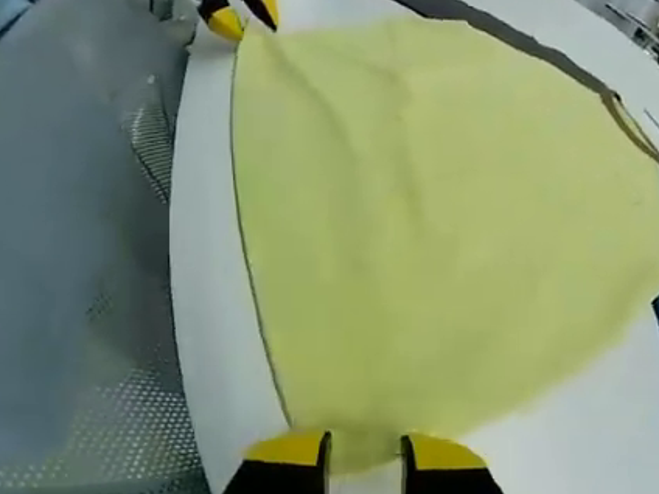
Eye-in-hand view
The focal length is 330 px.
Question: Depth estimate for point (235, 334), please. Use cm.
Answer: 13.6 cm

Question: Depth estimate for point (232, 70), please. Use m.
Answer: 0.247 m

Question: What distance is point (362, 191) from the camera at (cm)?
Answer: 17.2 cm

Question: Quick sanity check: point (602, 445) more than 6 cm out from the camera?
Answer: yep

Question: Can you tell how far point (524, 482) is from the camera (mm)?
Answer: 97 mm

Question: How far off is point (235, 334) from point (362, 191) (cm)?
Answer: 9.6 cm

